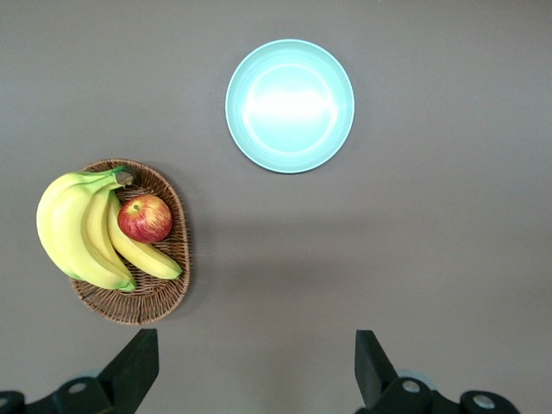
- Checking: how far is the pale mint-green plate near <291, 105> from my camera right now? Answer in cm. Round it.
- 53 centimeters
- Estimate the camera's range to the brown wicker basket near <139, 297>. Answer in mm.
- 575 millimeters
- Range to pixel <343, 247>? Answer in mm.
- 574 millimeters
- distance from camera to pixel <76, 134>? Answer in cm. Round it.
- 54 centimeters
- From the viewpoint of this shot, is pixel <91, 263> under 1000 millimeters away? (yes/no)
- yes
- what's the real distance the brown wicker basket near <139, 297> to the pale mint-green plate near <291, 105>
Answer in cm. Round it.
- 41 centimeters
